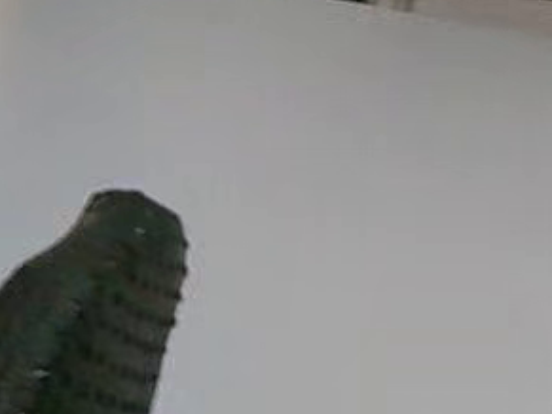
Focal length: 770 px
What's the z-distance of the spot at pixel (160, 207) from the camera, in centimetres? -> 9.9 cm
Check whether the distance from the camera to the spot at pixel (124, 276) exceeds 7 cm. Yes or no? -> yes
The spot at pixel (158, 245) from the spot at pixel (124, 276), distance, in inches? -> 0.4 in
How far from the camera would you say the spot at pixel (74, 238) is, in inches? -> 3.5 in
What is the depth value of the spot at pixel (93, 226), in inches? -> 3.6 in
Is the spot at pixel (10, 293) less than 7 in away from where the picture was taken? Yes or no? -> yes
